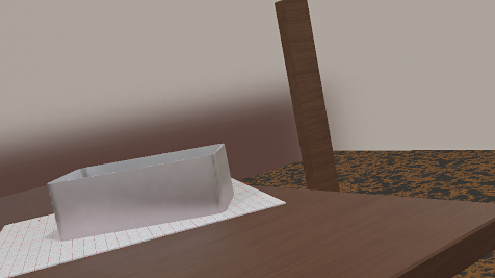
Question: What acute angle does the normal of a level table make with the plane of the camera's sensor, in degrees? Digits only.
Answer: 6

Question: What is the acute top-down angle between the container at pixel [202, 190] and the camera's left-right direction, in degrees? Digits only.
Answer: 5

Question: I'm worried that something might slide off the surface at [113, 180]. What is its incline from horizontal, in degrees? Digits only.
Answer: 90

